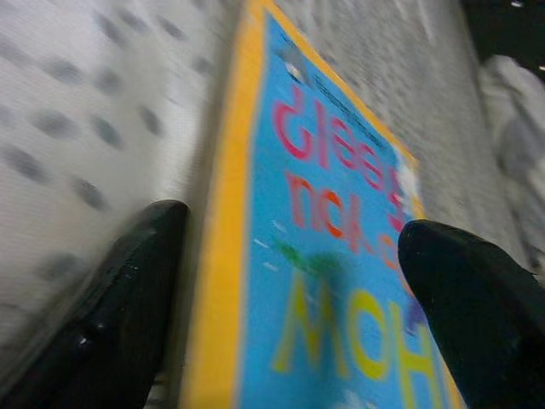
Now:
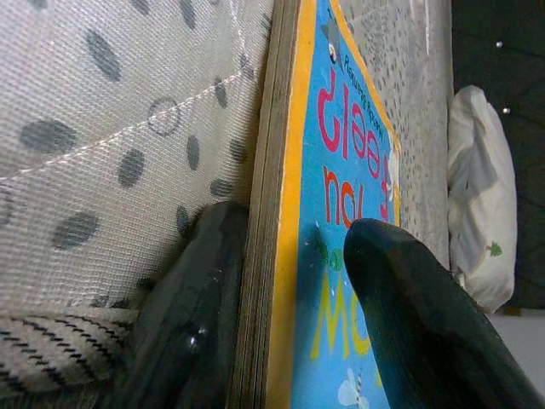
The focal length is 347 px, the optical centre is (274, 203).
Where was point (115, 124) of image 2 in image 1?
moved
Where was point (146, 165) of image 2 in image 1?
moved
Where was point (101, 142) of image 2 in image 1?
moved
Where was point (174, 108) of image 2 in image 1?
moved
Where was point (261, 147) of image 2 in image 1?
moved
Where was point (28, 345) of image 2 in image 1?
out of view
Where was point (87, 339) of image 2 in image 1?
out of view
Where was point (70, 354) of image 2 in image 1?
out of view
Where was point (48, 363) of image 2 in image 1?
out of view
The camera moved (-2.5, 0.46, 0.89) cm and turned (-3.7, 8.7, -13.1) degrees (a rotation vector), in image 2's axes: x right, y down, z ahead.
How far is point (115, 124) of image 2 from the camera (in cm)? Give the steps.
Same point in image 1: it moved, so can't triangulate
Depth by eye ~ 7.2 cm
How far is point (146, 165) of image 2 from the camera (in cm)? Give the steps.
Same point in image 1: it moved, so can't triangulate
Depth by eye ~ 7.9 cm
